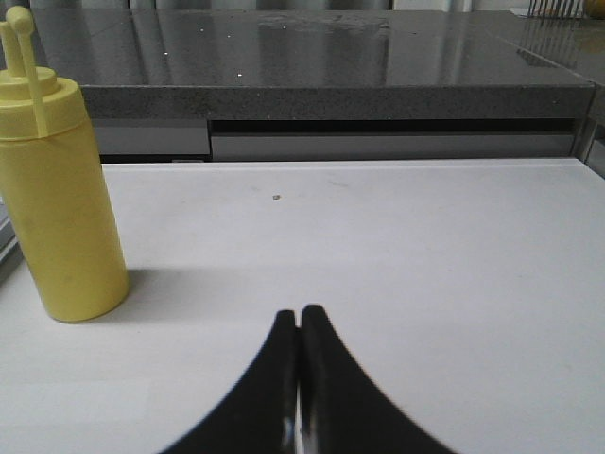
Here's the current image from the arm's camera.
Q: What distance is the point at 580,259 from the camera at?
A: That's 16.1 inches.
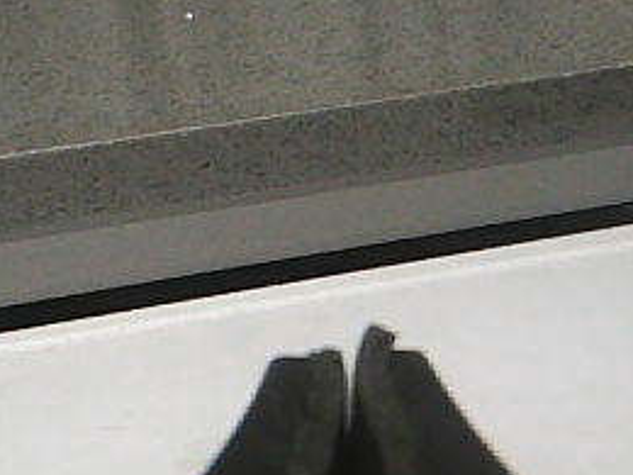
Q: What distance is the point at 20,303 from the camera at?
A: That's 23.4 inches.
